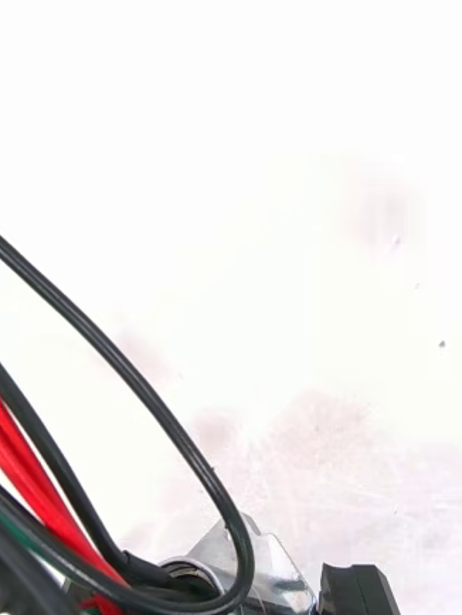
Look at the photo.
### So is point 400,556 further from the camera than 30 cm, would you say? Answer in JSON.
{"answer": false}

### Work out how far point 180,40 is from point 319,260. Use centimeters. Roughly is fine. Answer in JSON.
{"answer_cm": 5}

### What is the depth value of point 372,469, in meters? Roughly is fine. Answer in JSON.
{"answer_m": 0.13}

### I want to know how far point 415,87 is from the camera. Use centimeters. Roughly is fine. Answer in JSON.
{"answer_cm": 12}

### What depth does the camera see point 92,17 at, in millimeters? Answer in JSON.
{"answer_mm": 108}

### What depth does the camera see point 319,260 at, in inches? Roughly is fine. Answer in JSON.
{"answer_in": 5}

